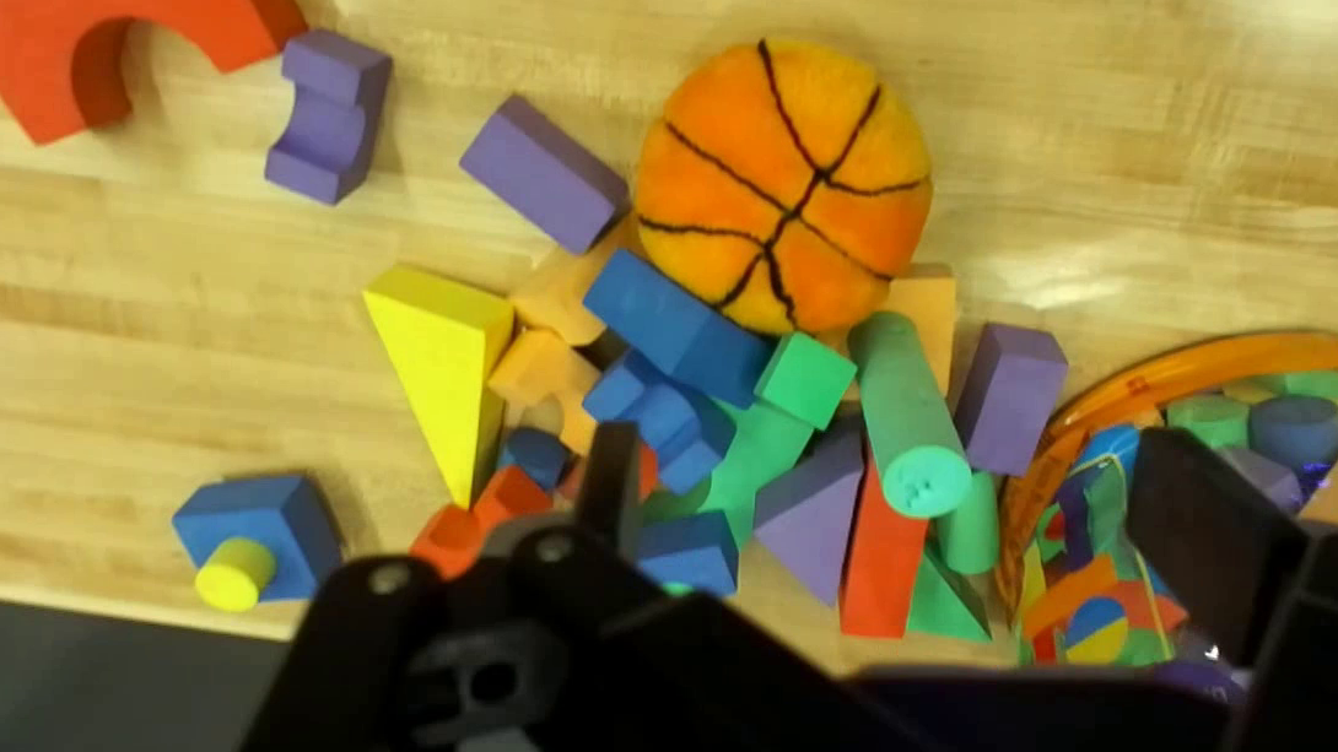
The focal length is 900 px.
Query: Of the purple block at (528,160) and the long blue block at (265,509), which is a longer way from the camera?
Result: The long blue block
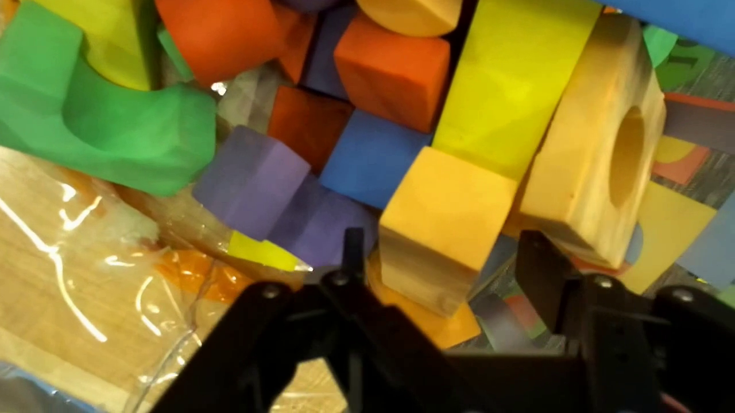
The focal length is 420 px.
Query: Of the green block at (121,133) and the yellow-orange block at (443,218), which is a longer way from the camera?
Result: The green block
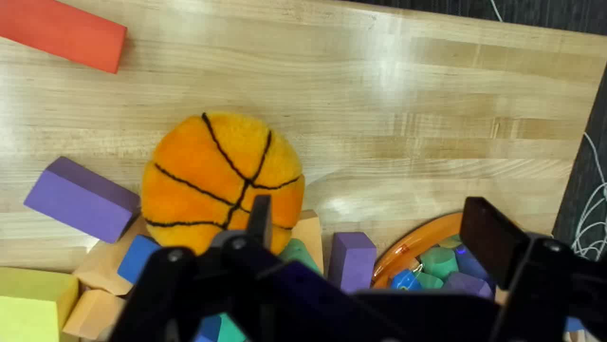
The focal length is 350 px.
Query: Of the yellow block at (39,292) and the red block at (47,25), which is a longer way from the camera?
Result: The yellow block
